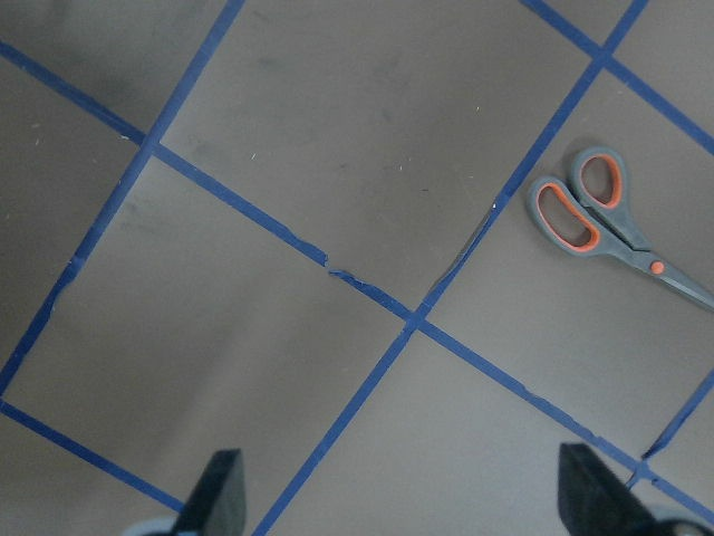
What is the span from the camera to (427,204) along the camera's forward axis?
0.391m

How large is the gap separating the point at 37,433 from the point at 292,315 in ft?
0.737

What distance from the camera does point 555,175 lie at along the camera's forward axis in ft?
1.286

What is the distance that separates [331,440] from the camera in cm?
42.2

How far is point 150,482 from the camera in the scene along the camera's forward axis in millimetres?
420

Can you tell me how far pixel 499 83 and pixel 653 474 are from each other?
0.351 m

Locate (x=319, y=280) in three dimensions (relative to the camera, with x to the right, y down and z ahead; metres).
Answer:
(-0.030, 0.009, 0.398)

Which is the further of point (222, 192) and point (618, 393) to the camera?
point (618, 393)

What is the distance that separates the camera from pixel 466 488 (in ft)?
1.431

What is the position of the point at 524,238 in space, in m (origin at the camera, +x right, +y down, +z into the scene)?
(0.128, -0.024, 0.399)

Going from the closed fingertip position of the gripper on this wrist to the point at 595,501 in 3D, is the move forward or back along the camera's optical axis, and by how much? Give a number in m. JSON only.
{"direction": "back", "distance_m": 0.038}

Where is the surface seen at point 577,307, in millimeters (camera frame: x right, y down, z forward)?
(174, 30, 411)

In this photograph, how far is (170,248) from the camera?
1.273ft

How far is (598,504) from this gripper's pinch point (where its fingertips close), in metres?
0.059

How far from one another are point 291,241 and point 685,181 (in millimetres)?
305

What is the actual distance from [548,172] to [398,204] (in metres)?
0.116

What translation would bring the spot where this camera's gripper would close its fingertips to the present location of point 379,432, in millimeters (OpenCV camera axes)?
(5, 75, 262)

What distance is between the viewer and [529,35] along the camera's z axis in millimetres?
371

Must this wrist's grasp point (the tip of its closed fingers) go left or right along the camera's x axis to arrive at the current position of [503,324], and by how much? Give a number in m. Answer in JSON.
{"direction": "right", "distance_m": 0.103}

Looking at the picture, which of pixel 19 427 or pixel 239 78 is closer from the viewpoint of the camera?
pixel 239 78

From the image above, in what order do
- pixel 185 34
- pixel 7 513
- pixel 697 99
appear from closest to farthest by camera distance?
pixel 185 34, pixel 697 99, pixel 7 513

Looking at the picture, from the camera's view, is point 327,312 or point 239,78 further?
point 327,312

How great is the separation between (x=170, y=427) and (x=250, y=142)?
0.233 meters

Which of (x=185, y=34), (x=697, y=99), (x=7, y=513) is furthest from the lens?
(x=7, y=513)

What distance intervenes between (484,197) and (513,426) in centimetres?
19.0

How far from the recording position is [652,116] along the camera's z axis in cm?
38.6

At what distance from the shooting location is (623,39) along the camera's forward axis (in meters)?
0.374
